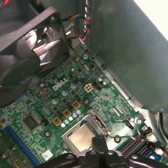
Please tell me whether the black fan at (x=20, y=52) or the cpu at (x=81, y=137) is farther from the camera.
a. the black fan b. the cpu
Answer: b.
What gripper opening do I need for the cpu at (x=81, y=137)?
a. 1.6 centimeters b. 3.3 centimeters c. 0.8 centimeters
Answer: b.
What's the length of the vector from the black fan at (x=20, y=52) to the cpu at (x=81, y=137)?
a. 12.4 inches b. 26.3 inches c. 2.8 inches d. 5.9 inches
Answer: d.
